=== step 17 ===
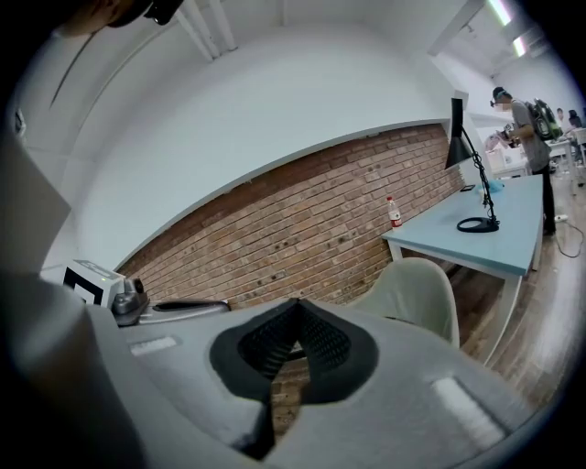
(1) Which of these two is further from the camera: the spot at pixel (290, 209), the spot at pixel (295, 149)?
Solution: the spot at pixel (290, 209)
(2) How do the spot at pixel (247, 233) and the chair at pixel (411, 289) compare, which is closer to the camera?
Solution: the chair at pixel (411, 289)
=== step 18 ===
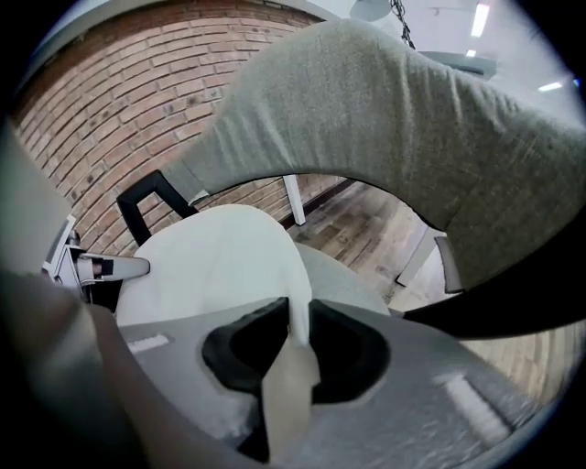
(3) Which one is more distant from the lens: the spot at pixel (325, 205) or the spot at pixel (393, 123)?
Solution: the spot at pixel (325, 205)
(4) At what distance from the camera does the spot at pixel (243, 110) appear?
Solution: ~20.4 centimetres
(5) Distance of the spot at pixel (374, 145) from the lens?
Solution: ~13.1 centimetres
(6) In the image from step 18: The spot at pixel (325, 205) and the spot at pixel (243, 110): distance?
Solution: ~93.6 centimetres
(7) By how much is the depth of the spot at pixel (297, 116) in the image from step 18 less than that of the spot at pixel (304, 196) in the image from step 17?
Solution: 66.4 centimetres
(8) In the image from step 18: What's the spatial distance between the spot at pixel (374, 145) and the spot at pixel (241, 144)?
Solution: ~23.8 centimetres
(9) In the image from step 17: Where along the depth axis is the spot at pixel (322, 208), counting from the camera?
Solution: ~85.3 centimetres
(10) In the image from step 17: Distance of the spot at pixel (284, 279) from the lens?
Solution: ~88.6 centimetres
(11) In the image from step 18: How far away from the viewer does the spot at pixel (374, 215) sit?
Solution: ~88.3 centimetres
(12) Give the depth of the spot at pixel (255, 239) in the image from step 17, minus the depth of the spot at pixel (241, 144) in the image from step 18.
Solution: 63.0 centimetres
